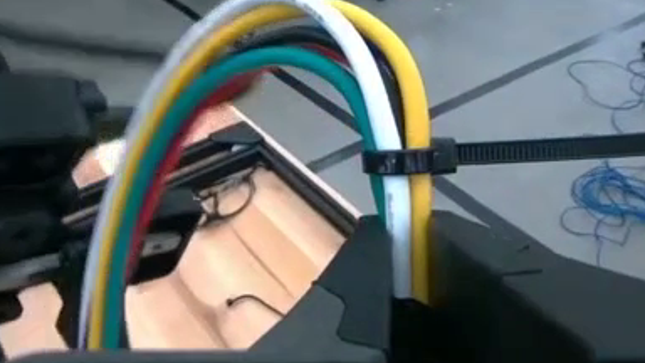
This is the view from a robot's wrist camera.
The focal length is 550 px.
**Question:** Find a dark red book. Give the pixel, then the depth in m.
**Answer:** There isn't a dark red book in this view.

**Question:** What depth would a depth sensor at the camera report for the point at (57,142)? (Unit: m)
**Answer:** about 0.22m

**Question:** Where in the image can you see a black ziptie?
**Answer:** (407,157)

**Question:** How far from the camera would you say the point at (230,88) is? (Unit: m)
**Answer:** about 0.13m

